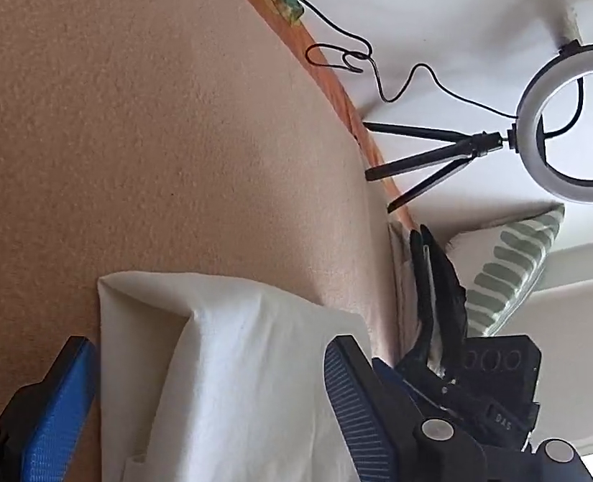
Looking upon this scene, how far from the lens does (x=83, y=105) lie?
0.147 m

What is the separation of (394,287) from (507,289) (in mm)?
599

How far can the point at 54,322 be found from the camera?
0.396 ft

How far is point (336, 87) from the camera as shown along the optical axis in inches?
21.38

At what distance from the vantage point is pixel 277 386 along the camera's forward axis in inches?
7.37

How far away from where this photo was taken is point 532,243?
1039 millimetres

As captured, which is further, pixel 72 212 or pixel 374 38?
pixel 374 38

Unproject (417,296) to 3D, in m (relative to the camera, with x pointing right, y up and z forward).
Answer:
(0.168, -0.075, 0.591)

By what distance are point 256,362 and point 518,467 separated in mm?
117

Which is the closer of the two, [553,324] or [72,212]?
[72,212]

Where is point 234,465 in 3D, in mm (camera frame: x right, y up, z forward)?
(-21, -89, 158)

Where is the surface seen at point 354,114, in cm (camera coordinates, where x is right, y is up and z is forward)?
(8.7, 17.8, 61.1)

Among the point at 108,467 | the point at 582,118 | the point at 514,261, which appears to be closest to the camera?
the point at 108,467

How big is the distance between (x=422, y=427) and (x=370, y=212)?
47.8 cm

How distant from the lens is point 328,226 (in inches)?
14.77

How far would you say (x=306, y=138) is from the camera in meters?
0.371

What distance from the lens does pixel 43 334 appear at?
0.381ft

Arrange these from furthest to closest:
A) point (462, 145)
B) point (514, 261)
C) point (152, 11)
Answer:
1. point (514, 261)
2. point (462, 145)
3. point (152, 11)

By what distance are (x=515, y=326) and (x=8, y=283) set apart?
1.726 meters

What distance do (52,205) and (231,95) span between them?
15.8 cm

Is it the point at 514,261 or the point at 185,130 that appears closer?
the point at 185,130

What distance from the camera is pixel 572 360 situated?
4.597 feet

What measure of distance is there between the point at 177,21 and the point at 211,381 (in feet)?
0.628
